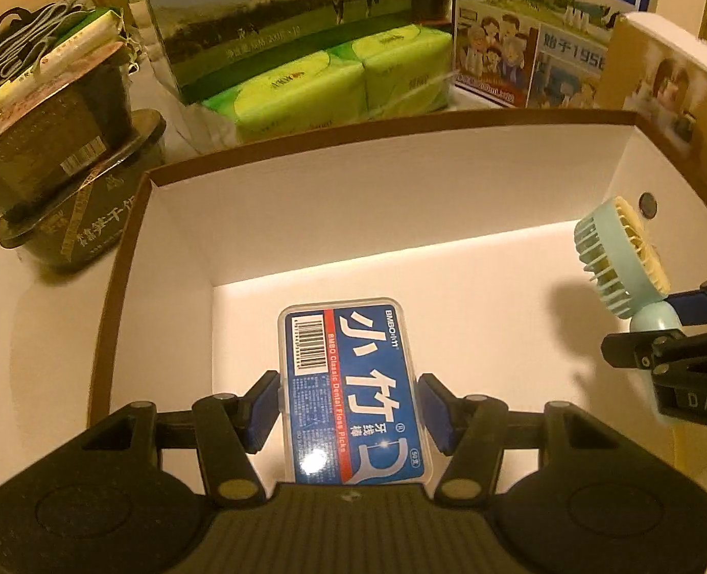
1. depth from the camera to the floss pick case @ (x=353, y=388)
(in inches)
5.3
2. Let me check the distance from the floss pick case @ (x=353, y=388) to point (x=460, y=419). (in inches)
1.8
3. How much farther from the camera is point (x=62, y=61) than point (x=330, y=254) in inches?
9.4
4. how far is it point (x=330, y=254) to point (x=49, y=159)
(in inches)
10.1
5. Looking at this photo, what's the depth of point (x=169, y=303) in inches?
7.7
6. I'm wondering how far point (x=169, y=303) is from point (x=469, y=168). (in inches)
7.8
